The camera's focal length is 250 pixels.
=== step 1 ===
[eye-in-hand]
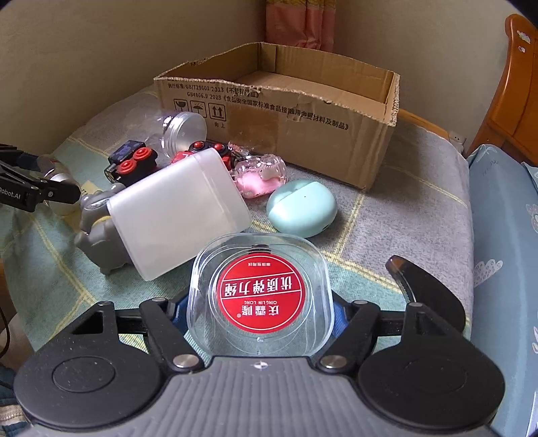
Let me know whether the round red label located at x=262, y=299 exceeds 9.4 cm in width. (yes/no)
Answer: no
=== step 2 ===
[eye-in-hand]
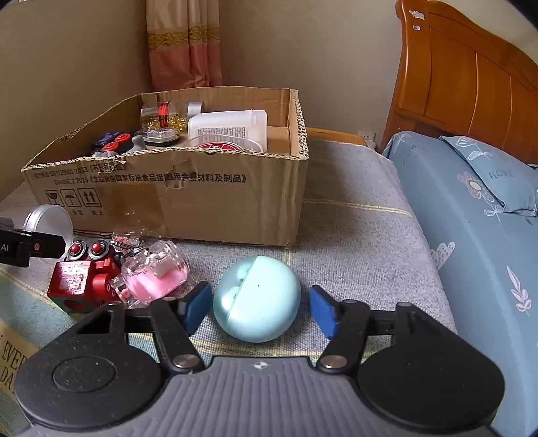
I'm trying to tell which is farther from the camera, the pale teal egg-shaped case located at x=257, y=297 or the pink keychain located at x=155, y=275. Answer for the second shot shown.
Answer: pink keychain
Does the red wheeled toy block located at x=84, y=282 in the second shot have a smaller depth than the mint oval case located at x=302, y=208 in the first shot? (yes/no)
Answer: yes
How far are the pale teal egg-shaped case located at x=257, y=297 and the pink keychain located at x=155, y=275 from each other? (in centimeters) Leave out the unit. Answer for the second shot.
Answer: 6.6
